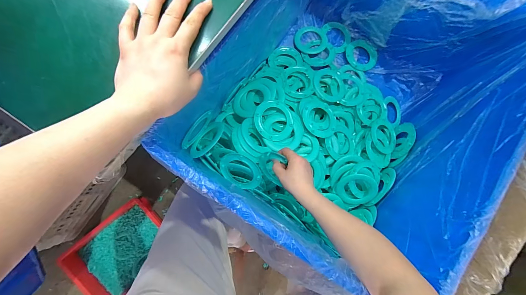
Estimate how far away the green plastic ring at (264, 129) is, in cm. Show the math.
Endpoints: (273, 100), (274, 141)
Real size ≈ 10.7 cm
Size in the image = sqrt((274 - 273)^2 + (141 - 100)^2) = 41 px
Focal length ≈ 240 px
Depth = focal length * real size / size in the image = 240 * 10.7 / 41 = 62.6 cm
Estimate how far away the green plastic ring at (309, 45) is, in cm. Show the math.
Endpoints: (294, 40), (327, 40)
Real size ≈ 10.7 cm
Size in the image = 327 - 294 = 33 px
Depth = focal length * real size / size in the image = 240 * 10.7 / 33 = 77.8 cm
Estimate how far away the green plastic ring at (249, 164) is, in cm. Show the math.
Endpoints: (220, 159), (260, 184)
Real size ≈ 11.2 cm
Size in the image = sqrt((260 - 220)^2 + (184 - 159)^2) = 47 px
Depth = focal length * real size / size in the image = 240 * 11.2 / 47 = 57.2 cm
